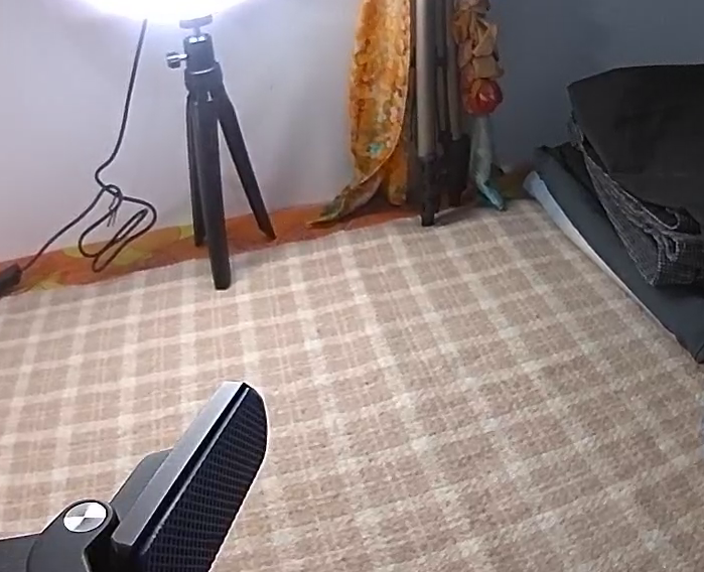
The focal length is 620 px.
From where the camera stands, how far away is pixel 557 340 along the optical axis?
445 mm

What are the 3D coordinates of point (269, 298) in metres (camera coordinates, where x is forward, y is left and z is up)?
(0.515, 0.069, -0.011)

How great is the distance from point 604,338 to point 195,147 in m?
0.357

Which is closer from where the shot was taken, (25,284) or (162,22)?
(162,22)

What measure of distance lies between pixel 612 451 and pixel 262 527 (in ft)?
0.725

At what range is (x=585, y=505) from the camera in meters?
0.332

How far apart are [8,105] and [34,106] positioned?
0.091 ft

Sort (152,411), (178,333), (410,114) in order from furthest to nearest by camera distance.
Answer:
(410,114) > (178,333) > (152,411)

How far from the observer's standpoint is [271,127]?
23.05 inches

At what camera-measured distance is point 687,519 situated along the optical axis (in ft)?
1.015

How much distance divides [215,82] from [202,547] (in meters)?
0.440

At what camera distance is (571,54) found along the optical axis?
612 millimetres

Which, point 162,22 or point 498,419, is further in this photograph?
point 162,22

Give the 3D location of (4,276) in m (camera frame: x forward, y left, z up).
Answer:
(0.548, 0.350, -0.001)

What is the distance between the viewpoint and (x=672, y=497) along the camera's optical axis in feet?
1.063

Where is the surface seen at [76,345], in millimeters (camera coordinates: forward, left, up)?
(482, 233, -54)

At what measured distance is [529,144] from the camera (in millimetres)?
666

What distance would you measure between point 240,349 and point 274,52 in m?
0.270

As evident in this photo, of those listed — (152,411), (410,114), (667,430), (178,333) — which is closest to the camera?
(667,430)

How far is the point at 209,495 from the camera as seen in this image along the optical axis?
96mm

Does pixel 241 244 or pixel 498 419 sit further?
pixel 241 244

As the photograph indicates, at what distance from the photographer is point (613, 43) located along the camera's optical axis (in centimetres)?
61.4

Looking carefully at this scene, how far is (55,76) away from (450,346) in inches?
16.08
